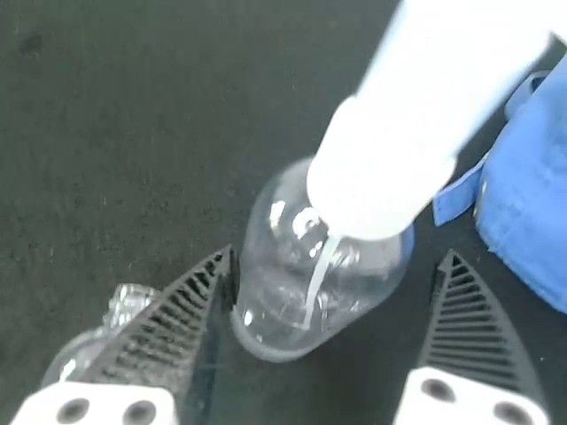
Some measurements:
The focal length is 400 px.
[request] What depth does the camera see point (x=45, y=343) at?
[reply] ~163mm.
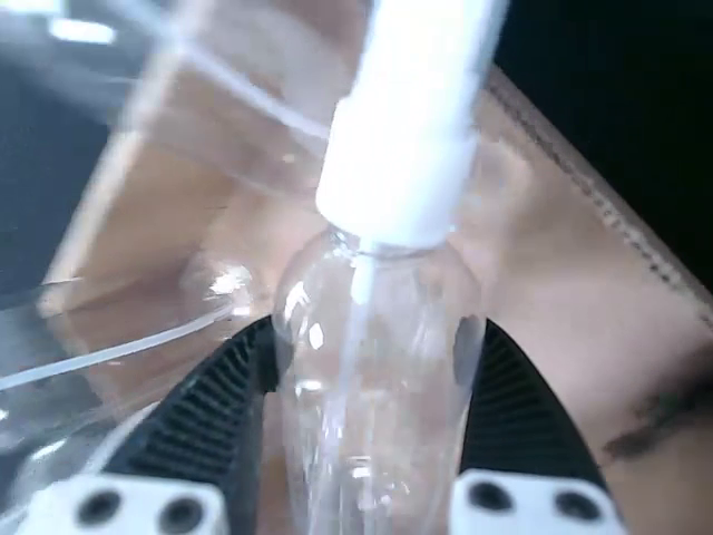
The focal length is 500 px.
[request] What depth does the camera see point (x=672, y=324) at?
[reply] ~124mm.
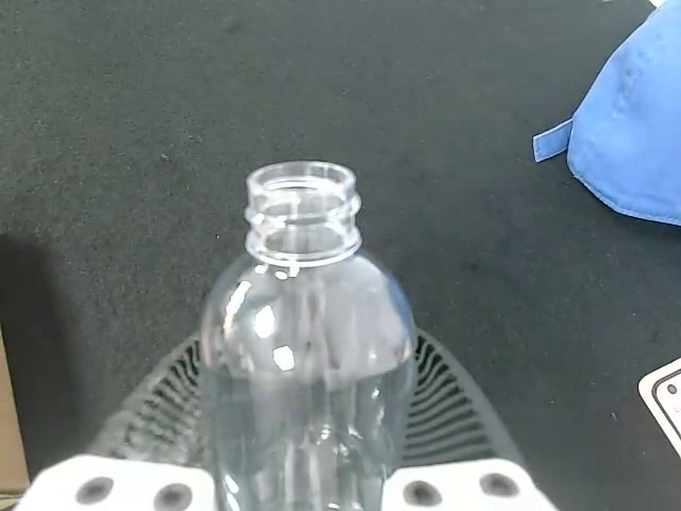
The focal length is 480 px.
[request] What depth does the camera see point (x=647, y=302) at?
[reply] ~266mm.
